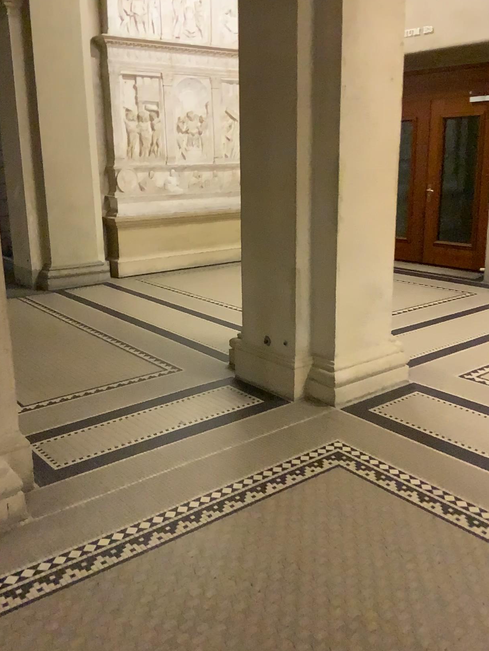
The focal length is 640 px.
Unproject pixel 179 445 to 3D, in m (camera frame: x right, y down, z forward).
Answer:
(-0.35, 0.64, 3.45)

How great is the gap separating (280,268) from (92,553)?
2121 millimetres

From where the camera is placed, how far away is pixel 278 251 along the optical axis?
13.2 feet

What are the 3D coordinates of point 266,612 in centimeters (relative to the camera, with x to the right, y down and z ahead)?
(7, 98, 221)

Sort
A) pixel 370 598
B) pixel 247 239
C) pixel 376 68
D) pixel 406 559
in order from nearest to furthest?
pixel 370 598 → pixel 406 559 → pixel 376 68 → pixel 247 239

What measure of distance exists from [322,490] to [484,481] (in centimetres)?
76

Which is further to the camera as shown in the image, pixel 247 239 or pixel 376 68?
pixel 247 239

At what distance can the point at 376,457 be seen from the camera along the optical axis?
327cm

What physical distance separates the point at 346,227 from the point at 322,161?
0.42 m

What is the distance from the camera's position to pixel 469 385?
4.20m

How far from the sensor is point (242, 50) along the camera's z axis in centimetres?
379

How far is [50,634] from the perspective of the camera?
213 cm

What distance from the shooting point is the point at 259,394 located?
413cm

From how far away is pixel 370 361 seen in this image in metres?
4.19

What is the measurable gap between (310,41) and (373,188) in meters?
0.93

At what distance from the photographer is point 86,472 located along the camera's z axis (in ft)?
10.4

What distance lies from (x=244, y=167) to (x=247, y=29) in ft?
2.64

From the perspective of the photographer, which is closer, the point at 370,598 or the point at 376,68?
the point at 370,598

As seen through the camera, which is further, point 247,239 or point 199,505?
point 247,239

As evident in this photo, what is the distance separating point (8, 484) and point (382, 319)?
2.51 metres

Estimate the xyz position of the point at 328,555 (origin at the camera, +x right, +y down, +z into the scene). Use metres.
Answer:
(0.33, 0.89, 2.50)

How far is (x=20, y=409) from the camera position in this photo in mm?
3889

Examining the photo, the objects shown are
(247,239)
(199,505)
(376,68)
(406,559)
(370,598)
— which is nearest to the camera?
(370,598)
